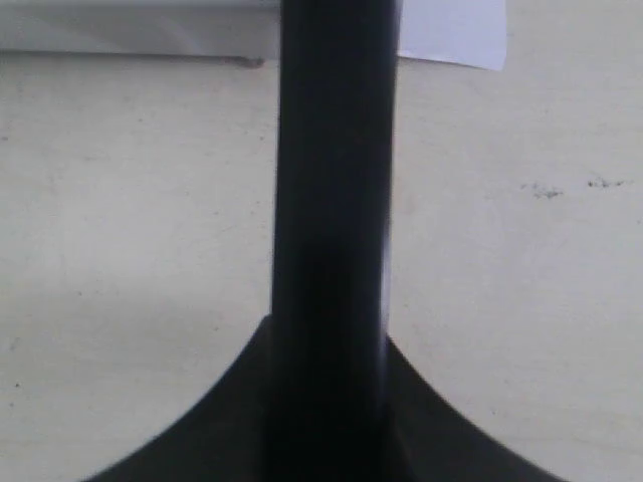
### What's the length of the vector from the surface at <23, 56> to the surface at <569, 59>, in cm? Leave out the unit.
15.6

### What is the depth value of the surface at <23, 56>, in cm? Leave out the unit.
14.6

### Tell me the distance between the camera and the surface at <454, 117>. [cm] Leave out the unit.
14.2

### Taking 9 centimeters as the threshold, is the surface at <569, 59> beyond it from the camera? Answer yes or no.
Yes

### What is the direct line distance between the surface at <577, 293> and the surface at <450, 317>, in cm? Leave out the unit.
3.6

